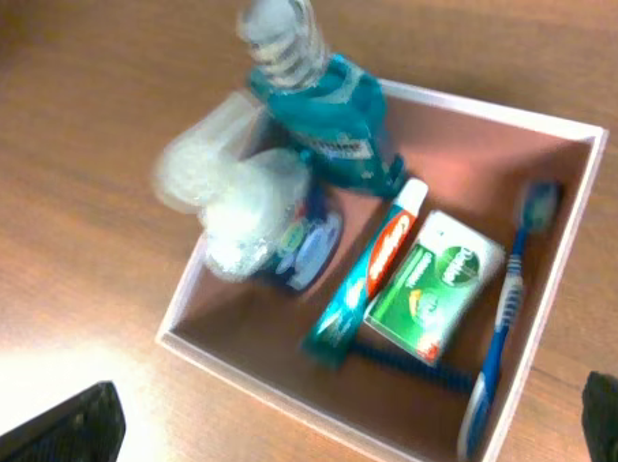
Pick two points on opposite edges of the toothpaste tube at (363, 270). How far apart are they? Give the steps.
True size ≈ 14.3 cm
Endpoints: (318, 360), (410, 179)
Size in the image = sqrt((410 - 318)^2 + (360 - 179)^2) = 203 px
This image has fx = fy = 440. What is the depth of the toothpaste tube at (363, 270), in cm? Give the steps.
Distance from the camera = focal length * true size / size in the image = 440 * 14.3 / 203 = 31.0 cm
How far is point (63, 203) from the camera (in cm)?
43.0
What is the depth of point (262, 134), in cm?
28.2
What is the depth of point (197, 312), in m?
0.279
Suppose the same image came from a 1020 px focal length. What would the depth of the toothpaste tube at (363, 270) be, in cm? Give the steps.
Distance from the camera = focal length * true size / size in the image = 1020 * 14.3 / 203 = 71.9 cm
